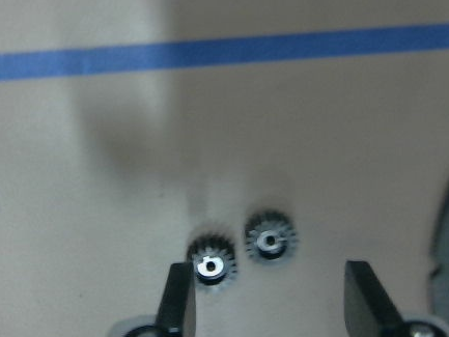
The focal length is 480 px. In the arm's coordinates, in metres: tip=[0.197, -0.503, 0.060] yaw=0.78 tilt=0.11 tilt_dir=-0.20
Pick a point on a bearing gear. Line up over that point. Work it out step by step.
Bearing gear: pixel (272, 239)
Going straight down, the gripper lands at: (253, 222)
Error right in the image ~ 0.008 m
Error up in the image ~ -0.009 m
Image right, in the arm's axes = (cos(yaw), sin(yaw)) = (cos(0.78), sin(0.78)) = (0.711, 0.703)
Image up, in the arm's axes = (-sin(yaw), cos(yaw)) = (-0.703, 0.711)
Move = error right * image right + error up * image up = 0.008 * (0.711, 0.703) + (-0.009) * (-0.703, 0.711) = (0.012, -0.001) m
Target = tip + move = (0.197, -0.503) + (0.012, -0.001) = (0.209, -0.504) m
Distance to move = sqrt(0.012**2 + (-0.001)**2) = 0.012 m
Already lined up (within 0.02 m)? 0.012 < 0.02, so yes
